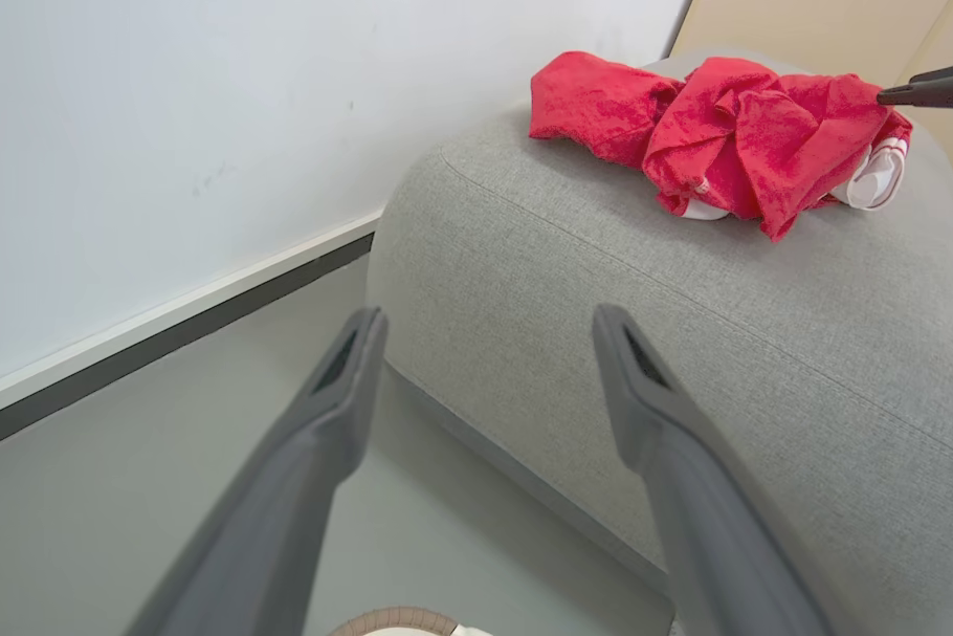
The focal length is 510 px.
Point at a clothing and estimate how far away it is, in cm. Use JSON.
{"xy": [749, 139], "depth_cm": 35.8}
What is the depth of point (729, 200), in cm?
35.7
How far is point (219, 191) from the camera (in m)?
0.55
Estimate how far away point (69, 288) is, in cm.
46.8
